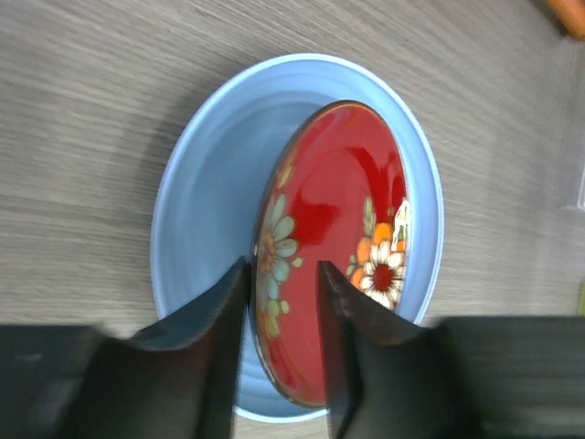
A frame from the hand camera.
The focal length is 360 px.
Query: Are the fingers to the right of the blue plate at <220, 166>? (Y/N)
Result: Y.
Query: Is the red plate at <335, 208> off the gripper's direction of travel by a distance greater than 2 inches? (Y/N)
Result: N.
